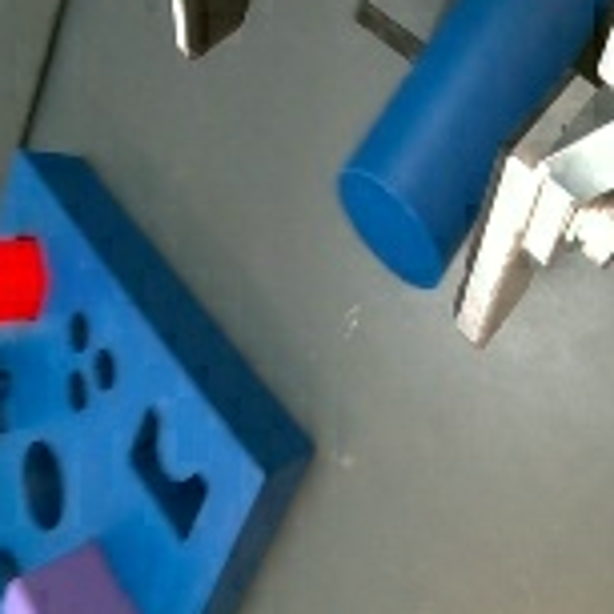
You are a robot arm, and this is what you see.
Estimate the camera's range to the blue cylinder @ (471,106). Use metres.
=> 0.185 m
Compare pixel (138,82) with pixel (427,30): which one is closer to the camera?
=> pixel (427,30)
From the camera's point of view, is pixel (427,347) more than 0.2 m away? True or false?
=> true
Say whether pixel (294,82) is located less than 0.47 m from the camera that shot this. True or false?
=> true
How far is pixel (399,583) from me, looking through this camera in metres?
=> 0.322 m
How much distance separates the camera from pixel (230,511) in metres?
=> 0.311 m
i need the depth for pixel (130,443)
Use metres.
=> 0.346 m
